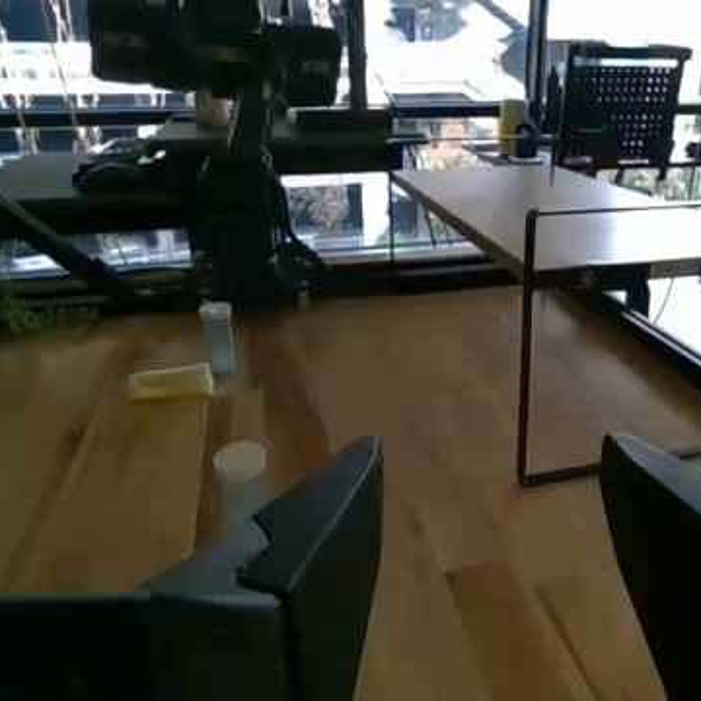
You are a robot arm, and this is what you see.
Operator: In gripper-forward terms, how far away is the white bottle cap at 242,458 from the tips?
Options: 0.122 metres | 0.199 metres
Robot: 0.199 metres
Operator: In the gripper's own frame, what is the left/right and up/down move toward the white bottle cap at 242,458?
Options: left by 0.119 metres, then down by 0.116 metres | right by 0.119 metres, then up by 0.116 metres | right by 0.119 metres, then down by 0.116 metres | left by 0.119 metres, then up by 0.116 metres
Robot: left by 0.119 metres, then down by 0.116 metres
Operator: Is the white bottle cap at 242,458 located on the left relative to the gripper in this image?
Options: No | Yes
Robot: Yes
